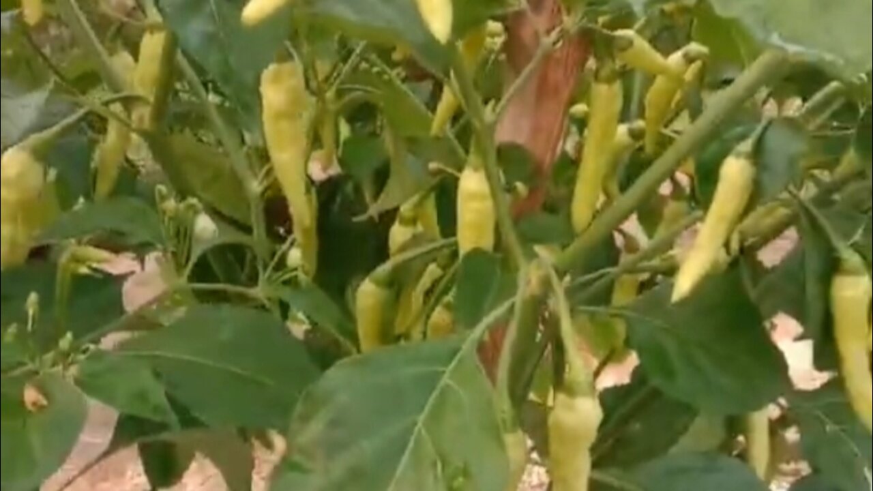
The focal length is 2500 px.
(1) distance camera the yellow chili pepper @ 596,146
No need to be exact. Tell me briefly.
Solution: Roughly 113cm.
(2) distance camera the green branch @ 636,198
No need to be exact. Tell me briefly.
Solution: Roughly 105cm.
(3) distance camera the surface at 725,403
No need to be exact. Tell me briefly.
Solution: Roughly 108cm.
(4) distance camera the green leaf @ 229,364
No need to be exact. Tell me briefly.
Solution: Roughly 107cm.
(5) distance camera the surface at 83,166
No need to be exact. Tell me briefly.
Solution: Roughly 122cm.
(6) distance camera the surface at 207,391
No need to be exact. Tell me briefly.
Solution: Roughly 105cm.
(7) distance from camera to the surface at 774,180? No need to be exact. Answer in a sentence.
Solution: The depth is 96cm.
